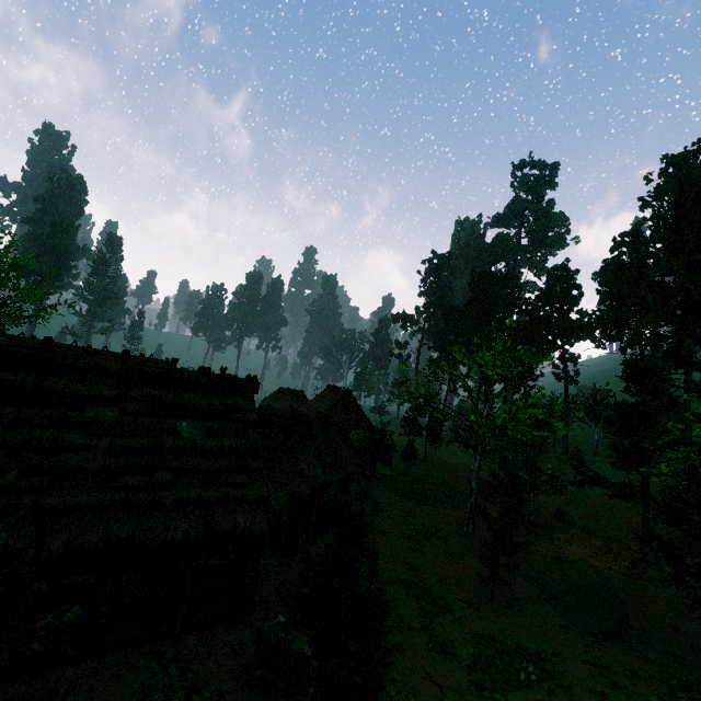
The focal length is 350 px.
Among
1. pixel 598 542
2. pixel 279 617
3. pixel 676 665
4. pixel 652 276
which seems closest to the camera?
pixel 279 617

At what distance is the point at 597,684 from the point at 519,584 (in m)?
6.35

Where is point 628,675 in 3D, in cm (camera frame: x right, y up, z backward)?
(998, -1167, -1259)

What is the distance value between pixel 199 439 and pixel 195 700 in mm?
6898

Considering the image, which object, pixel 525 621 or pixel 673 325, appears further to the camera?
pixel 673 325

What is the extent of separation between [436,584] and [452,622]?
287 cm

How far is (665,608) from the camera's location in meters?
17.4

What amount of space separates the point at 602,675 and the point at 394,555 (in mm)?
9531

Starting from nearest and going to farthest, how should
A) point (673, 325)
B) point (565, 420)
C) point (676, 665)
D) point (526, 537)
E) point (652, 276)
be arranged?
point (676, 665) → point (526, 537) → point (673, 325) → point (652, 276) → point (565, 420)

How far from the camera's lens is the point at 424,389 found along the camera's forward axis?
25484 millimetres

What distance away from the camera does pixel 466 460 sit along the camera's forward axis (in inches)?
1972

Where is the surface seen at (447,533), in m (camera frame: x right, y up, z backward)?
(6.43, -12.17, -23.25)

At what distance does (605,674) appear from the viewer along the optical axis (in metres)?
12.6

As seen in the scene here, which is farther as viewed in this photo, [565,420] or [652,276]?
[565,420]

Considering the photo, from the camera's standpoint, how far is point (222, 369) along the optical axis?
15305 mm

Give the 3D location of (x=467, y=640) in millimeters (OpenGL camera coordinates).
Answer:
(4402, -10933, -13227)

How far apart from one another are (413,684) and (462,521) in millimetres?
16213

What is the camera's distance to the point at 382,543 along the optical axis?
20719 millimetres

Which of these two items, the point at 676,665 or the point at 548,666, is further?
the point at 676,665

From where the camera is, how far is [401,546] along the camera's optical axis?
20906 mm

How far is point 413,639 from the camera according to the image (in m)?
12.8

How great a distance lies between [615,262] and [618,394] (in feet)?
128

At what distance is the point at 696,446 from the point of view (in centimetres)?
2345
